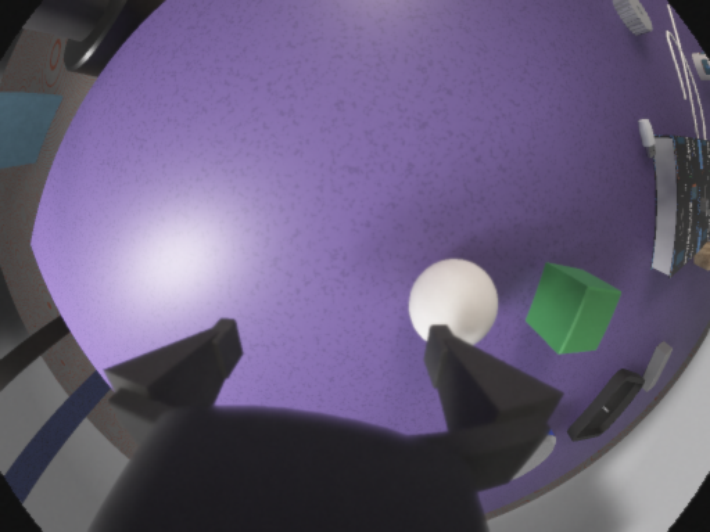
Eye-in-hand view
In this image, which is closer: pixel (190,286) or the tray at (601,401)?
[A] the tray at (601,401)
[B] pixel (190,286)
[B]
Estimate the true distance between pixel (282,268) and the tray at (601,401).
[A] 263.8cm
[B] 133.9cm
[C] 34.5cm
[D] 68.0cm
[C]
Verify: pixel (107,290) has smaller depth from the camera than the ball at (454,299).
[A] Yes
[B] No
[B]
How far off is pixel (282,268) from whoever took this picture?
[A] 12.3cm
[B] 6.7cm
[A]
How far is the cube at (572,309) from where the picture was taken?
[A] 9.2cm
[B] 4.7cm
[A]
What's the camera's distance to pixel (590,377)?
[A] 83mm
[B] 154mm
[B]
